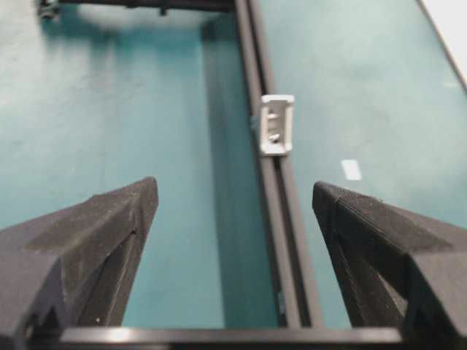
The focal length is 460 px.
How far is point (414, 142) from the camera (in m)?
0.372
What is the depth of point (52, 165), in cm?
31.5
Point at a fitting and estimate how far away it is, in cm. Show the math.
Position in the image: (276, 124)
Edges: (274, 155), (277, 95)
Size in pixels = √((277 - 274)² + (155 - 95)²) = 60 px
True size ≈ 3.8 cm
Depth = focal length · true size / size in pixels = 460 · 3.8 / 60 = 29.1 cm
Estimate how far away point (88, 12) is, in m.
0.413
